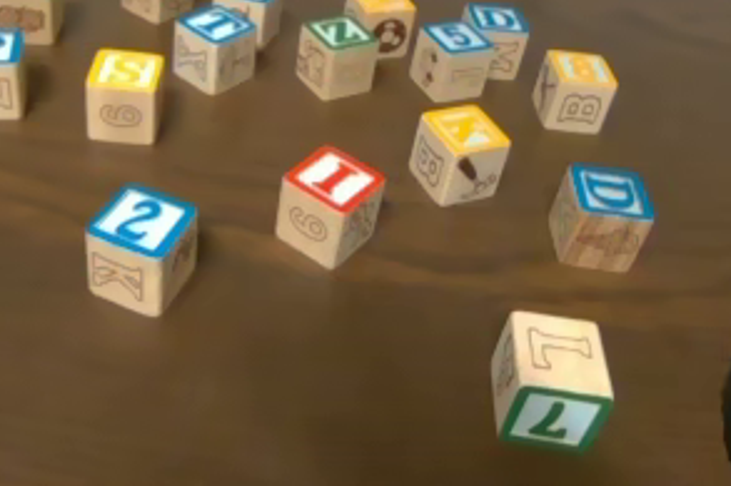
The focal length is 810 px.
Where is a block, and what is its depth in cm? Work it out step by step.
Location: (145, 228)
Opposite edges: (120, 303), (161, 193)
Apparent size = sqrt((161 - 120)**2 + (303 - 193)**2) = 117 px
Actual size ~ 4.1 cm
Distance from the camera = focal length * actual size / apparent size = 810 * 4.1 / 117 = 28.4 cm
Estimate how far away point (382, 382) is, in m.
0.278
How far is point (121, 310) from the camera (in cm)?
28.8
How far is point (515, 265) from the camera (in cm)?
33.2
